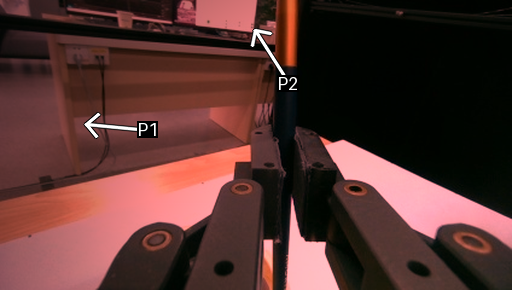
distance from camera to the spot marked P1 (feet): 6.4
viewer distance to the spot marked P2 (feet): 6.8
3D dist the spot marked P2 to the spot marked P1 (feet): 4.9
